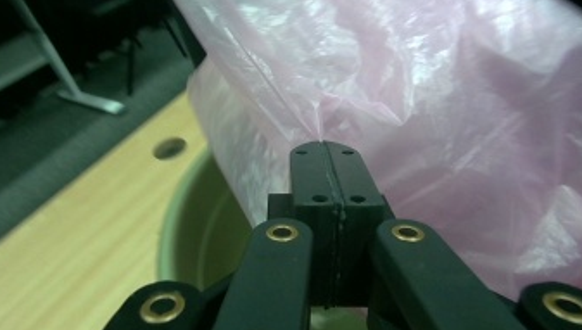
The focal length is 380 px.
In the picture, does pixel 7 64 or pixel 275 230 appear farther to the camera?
pixel 7 64

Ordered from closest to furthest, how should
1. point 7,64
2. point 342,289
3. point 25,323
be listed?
point 342,289, point 25,323, point 7,64

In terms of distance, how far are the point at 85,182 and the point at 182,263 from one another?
1.355 ft

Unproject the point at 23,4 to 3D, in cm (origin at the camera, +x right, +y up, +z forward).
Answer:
(-120.6, 72.4, 168.7)

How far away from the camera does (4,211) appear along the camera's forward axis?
147.0 cm

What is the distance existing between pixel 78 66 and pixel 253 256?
2.440 m

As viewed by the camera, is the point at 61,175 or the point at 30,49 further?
the point at 30,49

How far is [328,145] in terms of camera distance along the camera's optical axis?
0.127 metres

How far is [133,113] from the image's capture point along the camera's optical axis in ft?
6.105

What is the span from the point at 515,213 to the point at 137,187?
454mm

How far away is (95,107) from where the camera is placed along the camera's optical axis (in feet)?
6.322

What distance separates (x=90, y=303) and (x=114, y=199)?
14.6 cm

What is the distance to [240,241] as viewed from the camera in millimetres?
243

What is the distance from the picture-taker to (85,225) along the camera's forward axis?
0.458 meters

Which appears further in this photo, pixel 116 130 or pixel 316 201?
pixel 116 130

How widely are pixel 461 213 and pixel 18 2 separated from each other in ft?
6.989

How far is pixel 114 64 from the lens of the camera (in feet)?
7.370

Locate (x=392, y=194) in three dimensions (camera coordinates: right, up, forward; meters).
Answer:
(0.041, -0.012, 0.150)

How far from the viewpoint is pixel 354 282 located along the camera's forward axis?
87 millimetres

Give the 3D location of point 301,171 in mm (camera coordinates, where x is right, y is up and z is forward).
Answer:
(3, -2, 100)

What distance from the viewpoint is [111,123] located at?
71.77 inches

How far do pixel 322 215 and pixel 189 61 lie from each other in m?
2.254

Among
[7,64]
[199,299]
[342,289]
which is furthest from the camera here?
[7,64]
